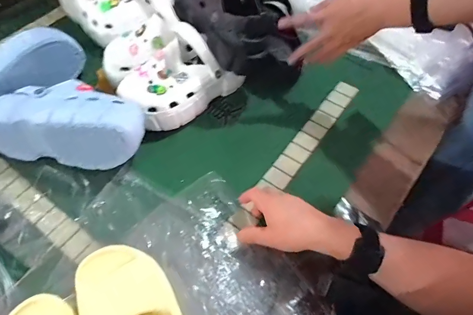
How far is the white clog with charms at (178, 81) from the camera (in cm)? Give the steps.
Edges: (213, 56), (145, 127)
Real size ≈ 17.3 cm
Apparent size = √((213 - 145)² + (127 - 56)²) = 98 px
Focal length ≈ 330 px
Distance from the camera = focal length × real size / apparent size = 330 × 17.3 / 98 = 58.3 cm
